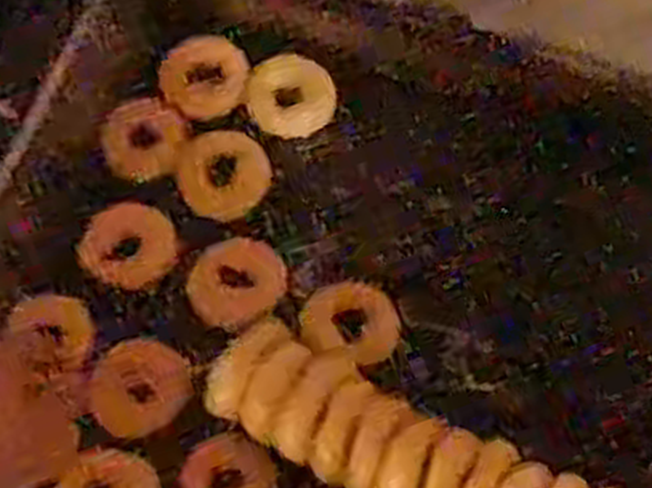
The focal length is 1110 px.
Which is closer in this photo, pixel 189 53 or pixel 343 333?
pixel 343 333

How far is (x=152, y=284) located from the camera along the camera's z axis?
92.5 centimetres

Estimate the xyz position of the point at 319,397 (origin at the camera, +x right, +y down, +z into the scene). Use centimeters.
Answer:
(-0.3, 10.9, 79.5)

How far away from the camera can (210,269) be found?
907 mm

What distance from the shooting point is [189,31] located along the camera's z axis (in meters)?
0.982

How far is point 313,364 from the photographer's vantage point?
31.43 inches

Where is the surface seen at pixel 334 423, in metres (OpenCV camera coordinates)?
(0.007, 0.126, 0.788)

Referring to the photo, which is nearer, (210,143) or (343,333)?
(343,333)

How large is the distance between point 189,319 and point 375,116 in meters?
0.238

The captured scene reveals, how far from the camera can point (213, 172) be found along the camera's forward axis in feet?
3.218

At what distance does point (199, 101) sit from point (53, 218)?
151 millimetres

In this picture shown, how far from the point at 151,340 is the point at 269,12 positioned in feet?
0.953

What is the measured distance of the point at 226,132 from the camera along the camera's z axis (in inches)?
38.71

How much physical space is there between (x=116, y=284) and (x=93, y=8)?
227mm

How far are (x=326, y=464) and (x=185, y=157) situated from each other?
317 millimetres

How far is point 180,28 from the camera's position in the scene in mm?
982

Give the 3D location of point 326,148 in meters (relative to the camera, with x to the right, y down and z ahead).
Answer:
(0.003, -0.082, 0.993)

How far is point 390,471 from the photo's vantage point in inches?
29.96

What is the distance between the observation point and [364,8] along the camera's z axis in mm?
957

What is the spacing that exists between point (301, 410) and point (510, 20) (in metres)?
0.371
